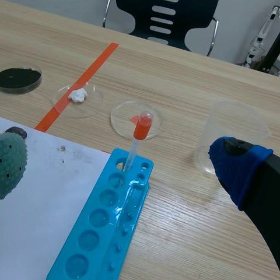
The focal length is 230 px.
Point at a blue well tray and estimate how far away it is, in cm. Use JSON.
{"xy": [96, 234], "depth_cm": 23.8}
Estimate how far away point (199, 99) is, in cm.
46.4
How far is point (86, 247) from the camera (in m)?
0.235
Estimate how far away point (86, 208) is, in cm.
25.4
